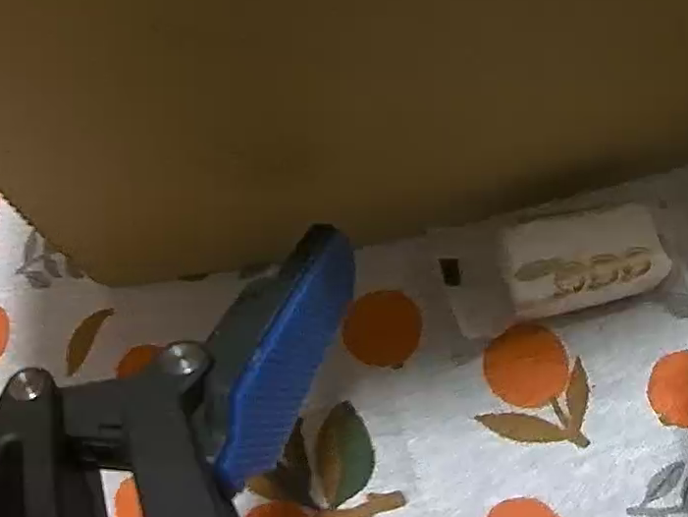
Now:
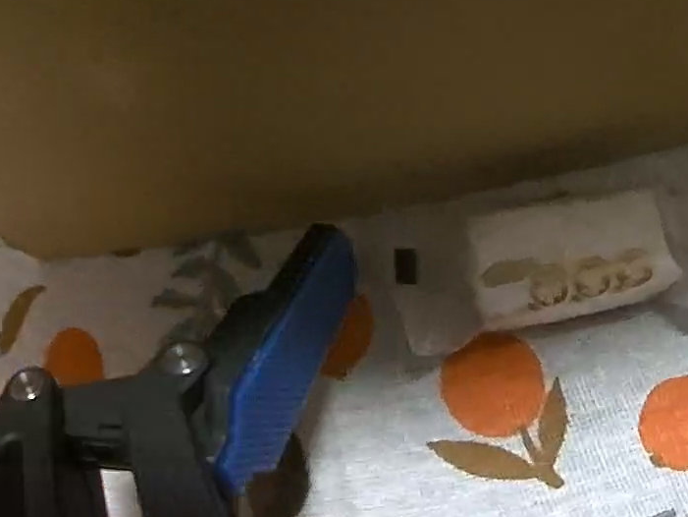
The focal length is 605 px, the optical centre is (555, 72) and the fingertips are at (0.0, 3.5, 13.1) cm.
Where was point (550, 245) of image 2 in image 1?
[570, 246]
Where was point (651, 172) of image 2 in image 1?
[647, 190]
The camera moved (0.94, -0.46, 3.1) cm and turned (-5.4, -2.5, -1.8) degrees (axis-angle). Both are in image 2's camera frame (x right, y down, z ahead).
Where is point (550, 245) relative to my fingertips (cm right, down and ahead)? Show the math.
Same point in image 1: (570, 246)
Lens distortion: small
With the camera's turn undone = (570, 246) rotated by (5.4, 2.5, 1.8) degrees = (591, 187)
Shift in y = 187 - 245 = -58 px
Pixels from centre = 187 - 72 = 115 px
Depth = (focal length * move down - pixels from centre * move ahead) / shift = (605 * (-0.46) - 115 * 3.1) / (-58) = (-278.3 - 356.5) / (-58) = -634.8 / (-58) = 10.9 cm
Right of the camera = (x - centre x) * depth / focal length = (550 - 555) * 10.9 / 605 = -0.1 cm
Down from the camera = (y - centre y) * depth / focal length = (245 - 72) * 10.9 / 605 = 3.1 cm
From the fingertips = (right, down, depth) - fingertips = (-0.1, 3.1, 10.9) - (0.0, 3.5, 13.1) = (-0.1, -0.4, -2.2) cm
Between the fingers? yes
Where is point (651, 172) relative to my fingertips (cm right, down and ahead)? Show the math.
Same point in image 1: (647, 190)
Lens distortion: small
With the camera's turn undone = (647, 190) rotated by (5.4, 2.5, 1.8) degrees = (670, 136)
Shift in y = 136 - 172 = -36 px
Pixels from centre = 136 - 72 = 64 px
Depth = (focal length * move down - pixels from centre * move ahead) / shift = (605 * (-0.46) - 64 * 3.1) / (-36) = (-278.3 - 198.4) / (-36) = -476.7 / (-36) = 13.2 cm
Right of the camera = (x - centre x) * depth / focal length = (651 - 555) * 13.2 / 605 = 2.1 cm
Down from the camera = (y - centre y) * depth / focal length = (172 - 72) * 13.2 / 605 = 2.2 cm
From the fingertips = (right, down, depth) - fingertips = (2.1, 2.2, 13.2) - (0.0, 3.5, 13.1) = (2.1, -1.3, 0.1) cm
Between the fingers? maybe
